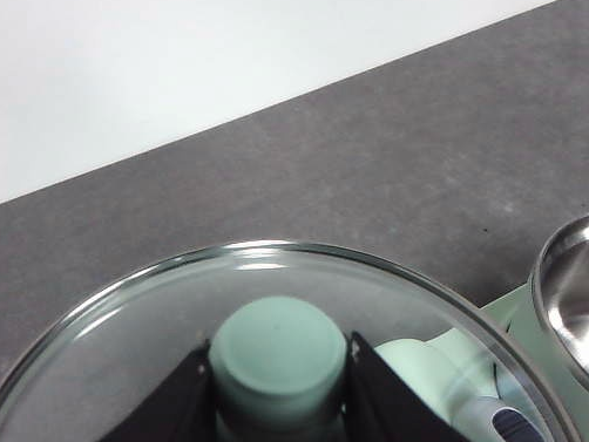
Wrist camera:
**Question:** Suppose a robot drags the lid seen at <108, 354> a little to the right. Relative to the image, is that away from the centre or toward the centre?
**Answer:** Toward the centre.

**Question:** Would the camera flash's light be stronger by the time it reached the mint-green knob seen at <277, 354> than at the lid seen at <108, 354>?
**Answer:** Yes.

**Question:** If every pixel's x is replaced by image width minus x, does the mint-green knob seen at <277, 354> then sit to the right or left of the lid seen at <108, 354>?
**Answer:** Left.

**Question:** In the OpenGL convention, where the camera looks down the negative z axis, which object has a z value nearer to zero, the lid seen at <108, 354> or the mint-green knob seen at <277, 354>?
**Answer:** The mint-green knob.

